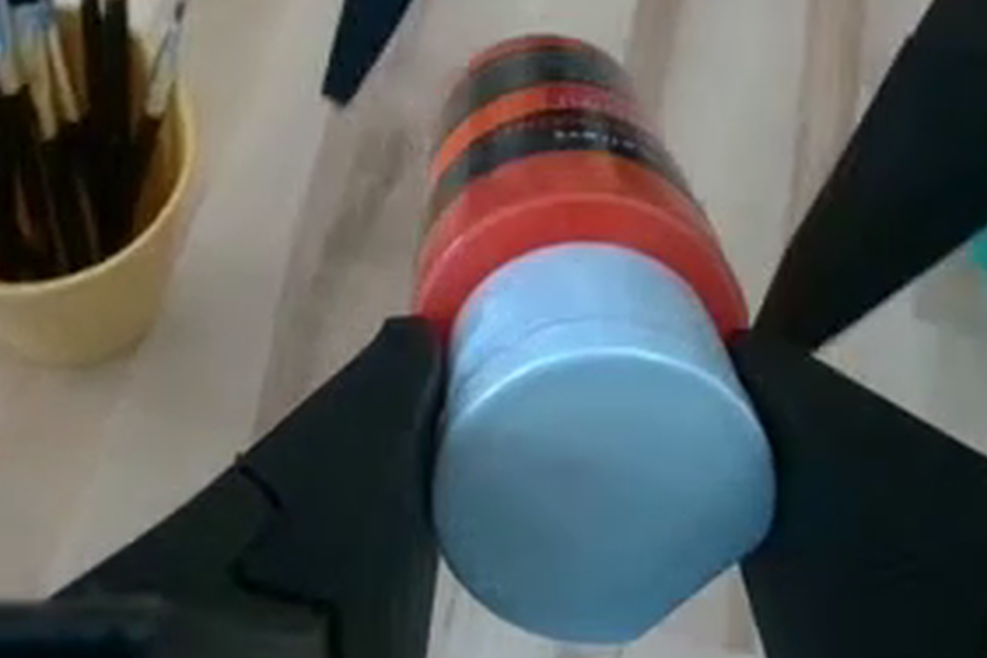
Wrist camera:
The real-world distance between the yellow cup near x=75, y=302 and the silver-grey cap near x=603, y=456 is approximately 228 millimeters.
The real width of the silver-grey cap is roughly 25 millimeters.
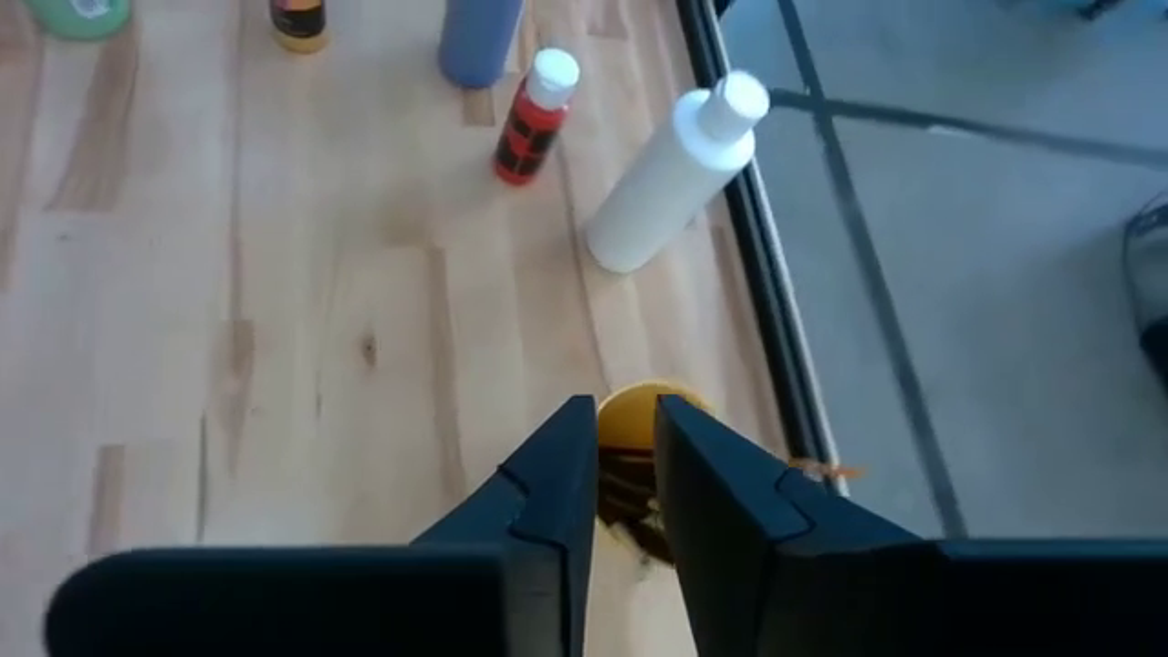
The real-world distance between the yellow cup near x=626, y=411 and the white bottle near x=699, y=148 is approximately 138 millimeters.
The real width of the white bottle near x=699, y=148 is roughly 45 millimeters.
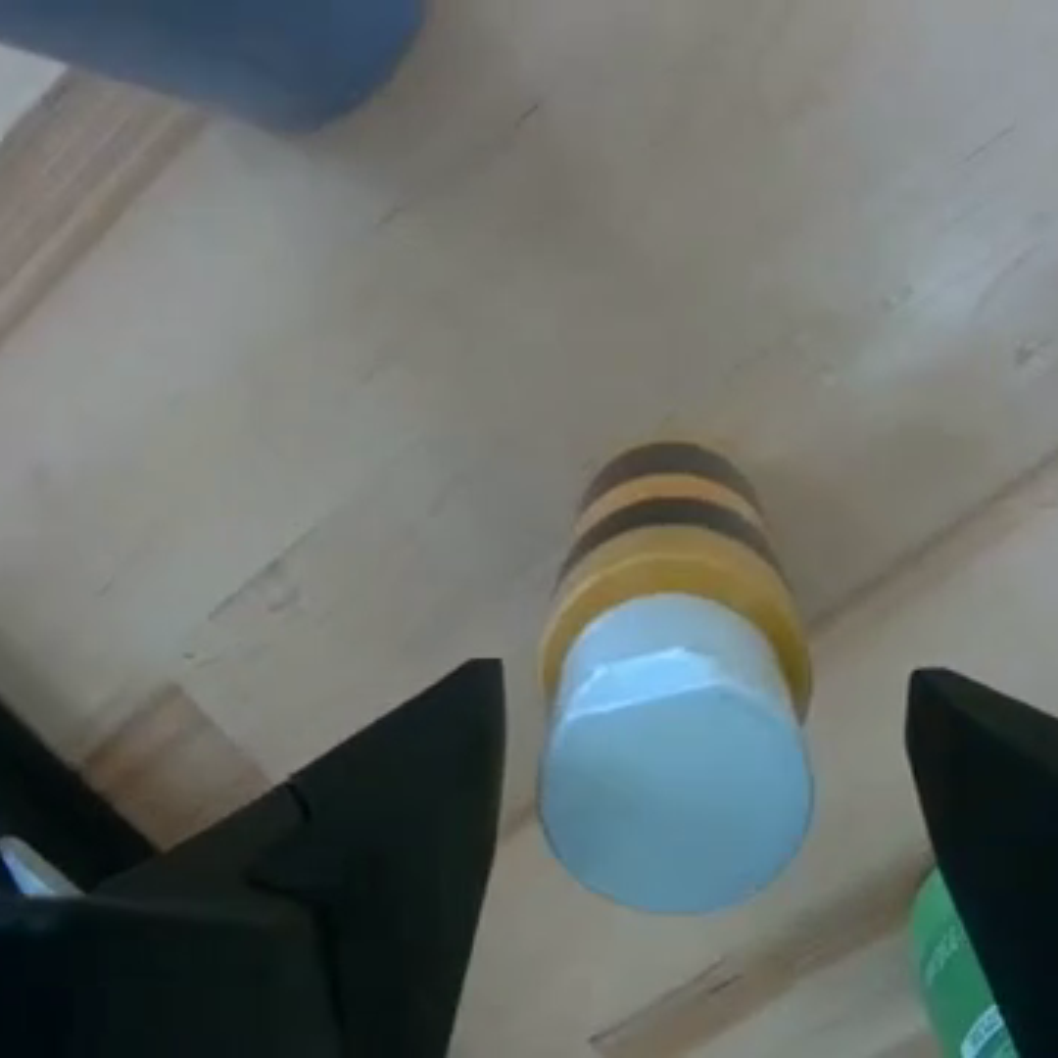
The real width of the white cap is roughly 25 millimeters.
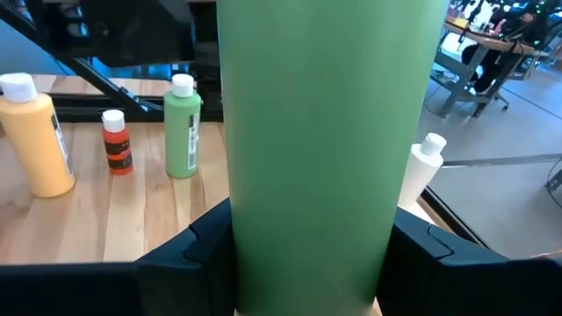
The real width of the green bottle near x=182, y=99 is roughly 48 millimeters.
